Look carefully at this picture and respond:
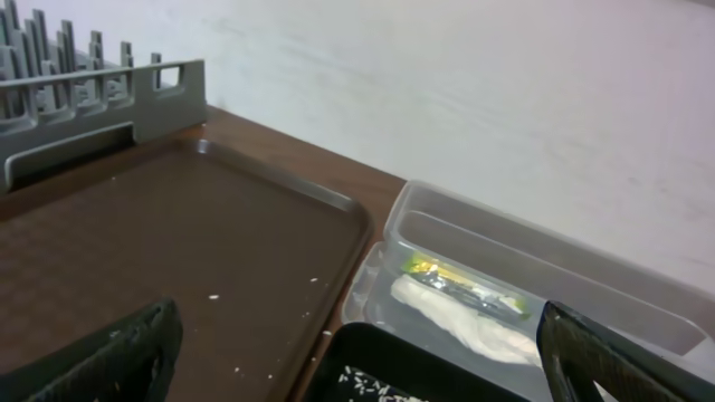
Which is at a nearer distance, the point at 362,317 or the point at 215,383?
the point at 215,383

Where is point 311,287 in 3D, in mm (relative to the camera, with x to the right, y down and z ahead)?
(-41, 84, 344)

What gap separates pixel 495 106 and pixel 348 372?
1.409ft

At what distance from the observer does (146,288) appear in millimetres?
291

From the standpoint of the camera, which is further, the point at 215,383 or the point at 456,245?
the point at 456,245

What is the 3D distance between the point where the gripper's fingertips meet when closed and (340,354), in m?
0.199

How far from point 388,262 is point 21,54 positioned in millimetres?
621

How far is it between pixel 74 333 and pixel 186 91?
15.39 inches

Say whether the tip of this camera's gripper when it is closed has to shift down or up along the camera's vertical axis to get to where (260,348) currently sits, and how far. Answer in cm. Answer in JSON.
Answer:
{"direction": "down", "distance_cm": 7.9}

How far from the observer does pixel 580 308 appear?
0.374 meters

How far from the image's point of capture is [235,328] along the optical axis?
0.926ft

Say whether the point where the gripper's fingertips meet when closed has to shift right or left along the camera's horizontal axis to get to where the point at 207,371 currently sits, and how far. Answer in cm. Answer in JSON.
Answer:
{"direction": "left", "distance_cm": 10.1}

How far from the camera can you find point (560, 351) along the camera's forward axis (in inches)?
3.35

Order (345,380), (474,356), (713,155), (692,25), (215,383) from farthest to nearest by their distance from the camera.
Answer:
(713,155) → (692,25) → (474,356) → (345,380) → (215,383)

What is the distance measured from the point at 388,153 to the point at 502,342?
0.356m

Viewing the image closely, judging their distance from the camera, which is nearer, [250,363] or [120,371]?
[120,371]

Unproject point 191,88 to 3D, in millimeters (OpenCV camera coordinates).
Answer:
(-246, -168, 546)

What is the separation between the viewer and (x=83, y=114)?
393 mm

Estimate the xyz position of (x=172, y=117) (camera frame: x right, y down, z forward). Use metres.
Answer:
(-0.266, -0.120, 0.528)

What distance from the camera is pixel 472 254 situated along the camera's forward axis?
0.386 metres

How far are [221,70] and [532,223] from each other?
58.1cm

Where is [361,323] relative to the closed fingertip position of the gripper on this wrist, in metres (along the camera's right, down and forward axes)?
(0.005, 0.056, 0.172)

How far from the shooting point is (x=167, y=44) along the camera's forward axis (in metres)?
0.638

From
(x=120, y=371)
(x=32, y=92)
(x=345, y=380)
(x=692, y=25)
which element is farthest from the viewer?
(x=692, y=25)

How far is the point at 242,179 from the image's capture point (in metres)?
0.475

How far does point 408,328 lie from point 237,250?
0.180 m

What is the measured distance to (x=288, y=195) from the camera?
47.2cm
